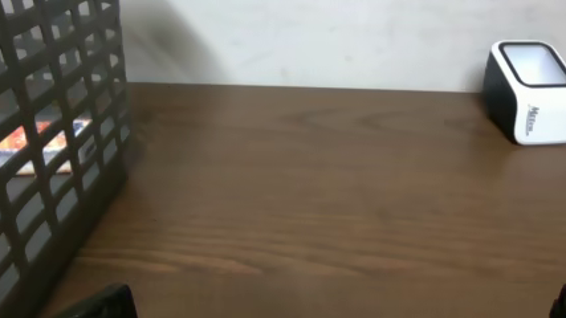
**Question:** Along the camera's viewing axis, how much farther is the point at (x=142, y=11) than the point at (x=509, y=97)?
**Answer:** About 5.1in

**Question:** Estimate the camera's range to the point at (x=100, y=65).
**Answer:** About 14.9in

**Question:** Find the real distance, not the image one, between the point at (x=113, y=224) and the point at (x=509, y=97).
**Answer:** About 16.6in

**Question:** Estimate the true distance between the point at (x=100, y=65) and the point at (x=296, y=210).
**Answer:** About 8.0in

**Question:** Please tell me the depth of the point at (x=290, y=255) as seen from the camera.
**Answer:** About 13.3in

